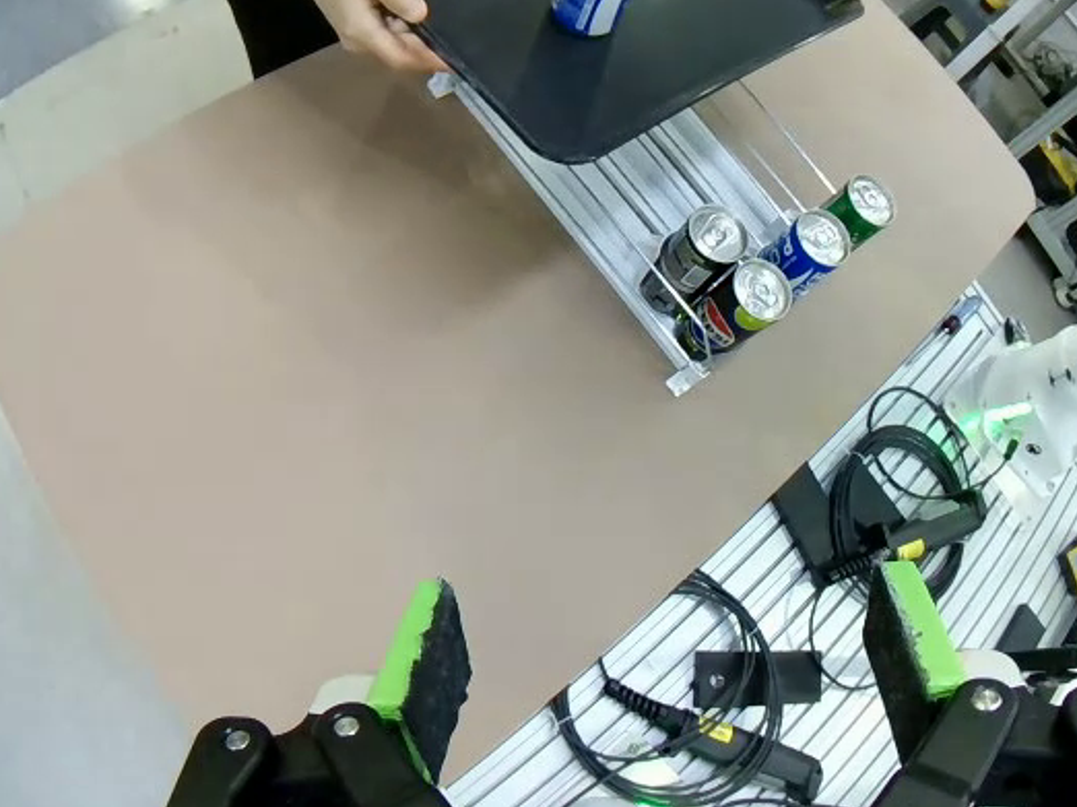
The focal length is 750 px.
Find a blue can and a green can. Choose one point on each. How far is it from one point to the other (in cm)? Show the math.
Blue can: at (811, 248), depth ≈ 57.7 cm
Green can: at (867, 207), depth ≈ 61.1 cm
Difference in the image plane ≈ 7.6 cm
Depth difference = 61.1 - 57.7 = 3.4 cm
Total distance = √(difference in the image plane² + depth difference²) = √(7.6² + 3.4²) = 8.3 cm
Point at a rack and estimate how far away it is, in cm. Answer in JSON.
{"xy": [624, 201], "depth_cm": 69.2}
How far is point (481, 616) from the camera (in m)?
0.55
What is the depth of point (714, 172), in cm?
74.2
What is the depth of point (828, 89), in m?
0.86
